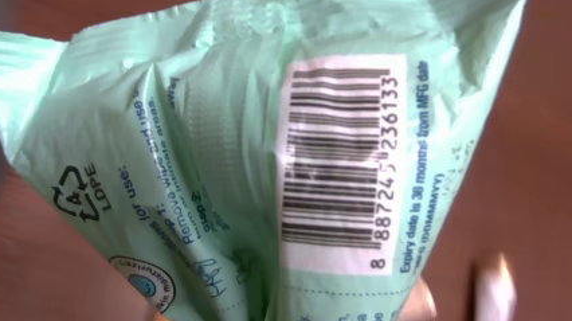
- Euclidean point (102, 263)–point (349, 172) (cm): 44
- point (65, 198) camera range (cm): 8
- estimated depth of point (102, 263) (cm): 44
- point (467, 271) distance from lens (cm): 60
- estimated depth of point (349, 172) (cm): 6
